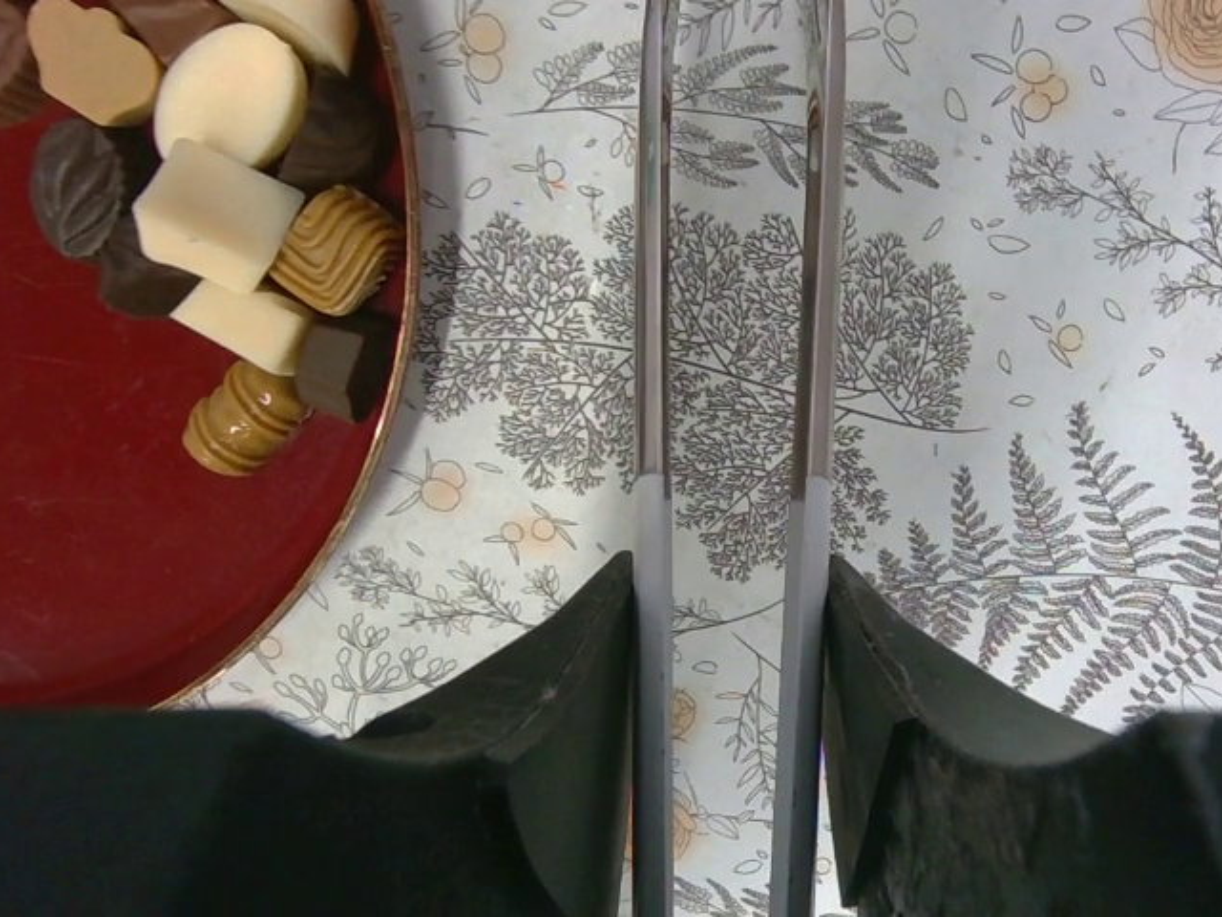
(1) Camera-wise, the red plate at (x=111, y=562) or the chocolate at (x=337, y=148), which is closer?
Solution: chocolate
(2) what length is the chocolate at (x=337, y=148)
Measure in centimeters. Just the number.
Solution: 2.6
